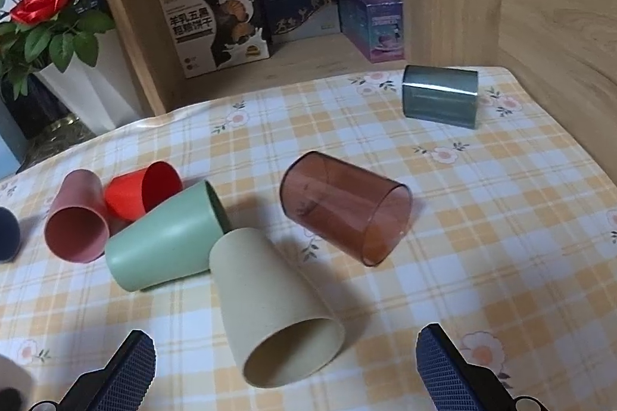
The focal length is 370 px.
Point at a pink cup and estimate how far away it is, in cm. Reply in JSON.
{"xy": [78, 223], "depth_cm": 37.1}
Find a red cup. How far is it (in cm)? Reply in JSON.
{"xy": [134, 194], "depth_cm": 33.4}
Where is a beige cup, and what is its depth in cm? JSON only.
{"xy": [286, 315], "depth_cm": 20.7}
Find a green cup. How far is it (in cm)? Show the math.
Location: (167, 245)
Endpoints: (151, 210), (185, 276)
Span in the image = √((185 - 151)² + (276 - 210)²) = 74 px
Actual span ≈ 6.2 cm
Distance = focal length × actual span / span in the image = 370 × 6.2 / 74 = 31.0 cm
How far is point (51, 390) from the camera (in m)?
0.269
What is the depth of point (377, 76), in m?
0.500
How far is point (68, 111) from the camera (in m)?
0.723
